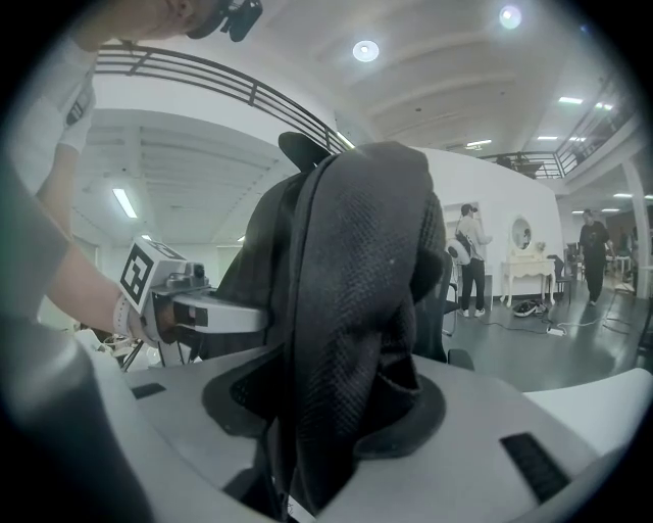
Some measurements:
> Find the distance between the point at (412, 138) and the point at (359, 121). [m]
2.920 m.
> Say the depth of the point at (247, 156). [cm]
160.4 cm.
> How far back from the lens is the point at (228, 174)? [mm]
1808 mm.
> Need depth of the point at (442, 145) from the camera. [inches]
177.3 in.
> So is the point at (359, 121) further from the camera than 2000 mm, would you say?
Yes.
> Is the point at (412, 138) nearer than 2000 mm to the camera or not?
No.
